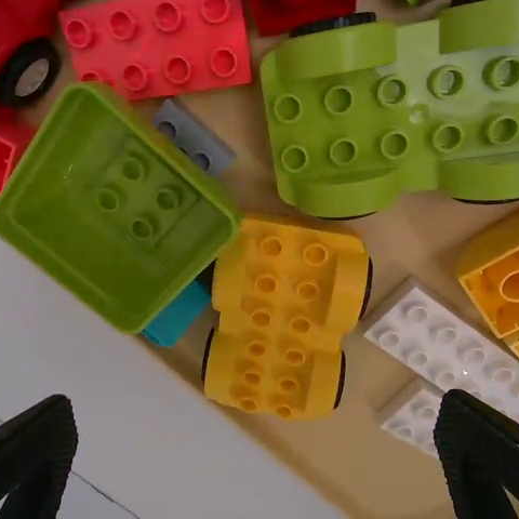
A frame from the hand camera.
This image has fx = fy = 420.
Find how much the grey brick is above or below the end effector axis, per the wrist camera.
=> 4.6 centimetres up.
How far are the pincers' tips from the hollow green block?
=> Around 9.9 centimetres.
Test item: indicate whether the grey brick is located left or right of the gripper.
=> Left.
